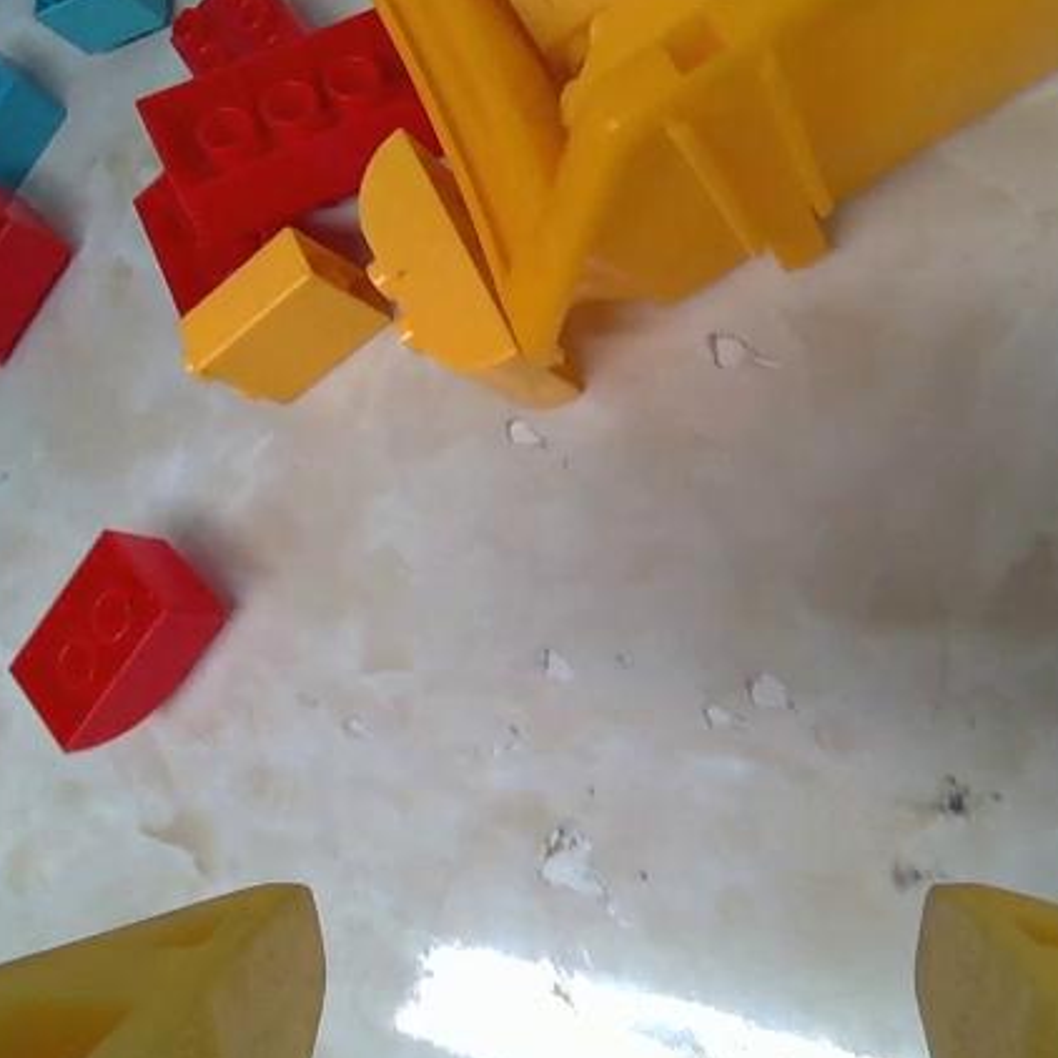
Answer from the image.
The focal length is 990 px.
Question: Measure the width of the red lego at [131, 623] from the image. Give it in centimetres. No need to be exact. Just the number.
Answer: 4

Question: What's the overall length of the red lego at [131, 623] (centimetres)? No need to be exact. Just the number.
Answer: 5

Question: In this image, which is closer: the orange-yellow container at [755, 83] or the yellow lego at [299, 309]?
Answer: orange-yellow container

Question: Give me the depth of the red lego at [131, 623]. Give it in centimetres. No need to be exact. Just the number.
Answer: 24

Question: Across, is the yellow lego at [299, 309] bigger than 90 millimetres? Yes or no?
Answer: no

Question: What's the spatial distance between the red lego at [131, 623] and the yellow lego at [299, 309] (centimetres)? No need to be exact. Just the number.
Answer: 9

